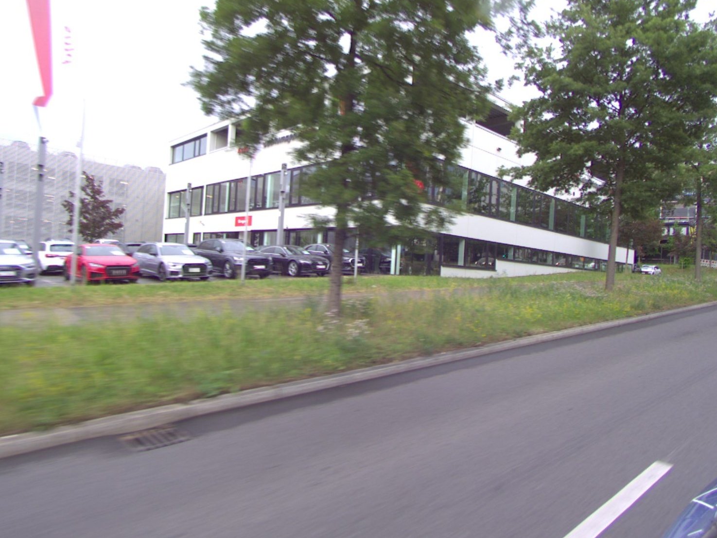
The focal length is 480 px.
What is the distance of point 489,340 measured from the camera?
28.6ft

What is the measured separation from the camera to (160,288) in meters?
13.3

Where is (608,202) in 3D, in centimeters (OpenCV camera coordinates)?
(864, -224, 1747)

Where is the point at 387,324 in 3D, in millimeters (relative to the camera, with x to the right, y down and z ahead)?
(505, 952, 8671)

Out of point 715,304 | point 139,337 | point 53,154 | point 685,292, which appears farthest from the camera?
point 53,154

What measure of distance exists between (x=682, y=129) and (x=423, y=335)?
14.1 metres

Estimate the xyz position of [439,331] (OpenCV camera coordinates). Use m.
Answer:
(1.35, 1.01, 8.31)

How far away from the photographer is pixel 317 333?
7380mm

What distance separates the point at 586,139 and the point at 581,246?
92.2 ft

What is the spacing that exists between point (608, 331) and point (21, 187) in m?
55.7

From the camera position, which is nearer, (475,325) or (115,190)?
(475,325)

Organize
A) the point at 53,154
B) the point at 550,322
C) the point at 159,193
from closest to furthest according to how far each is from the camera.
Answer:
1. the point at 550,322
2. the point at 53,154
3. the point at 159,193

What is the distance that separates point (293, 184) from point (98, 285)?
318 inches

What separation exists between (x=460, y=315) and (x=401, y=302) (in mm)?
1316

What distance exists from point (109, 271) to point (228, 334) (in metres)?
11.5

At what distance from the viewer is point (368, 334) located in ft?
25.9

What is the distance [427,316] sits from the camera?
31.7 feet

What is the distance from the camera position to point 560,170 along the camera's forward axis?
707 inches

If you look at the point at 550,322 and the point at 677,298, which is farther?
the point at 677,298

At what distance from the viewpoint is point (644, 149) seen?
16.4 metres

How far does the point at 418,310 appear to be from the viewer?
32.4 ft

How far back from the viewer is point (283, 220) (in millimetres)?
26948
